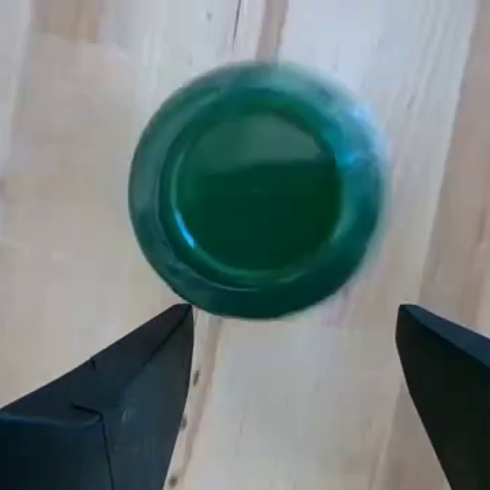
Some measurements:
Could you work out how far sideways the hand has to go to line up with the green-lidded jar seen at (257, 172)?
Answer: Should be 1.0 centimetres to the left.
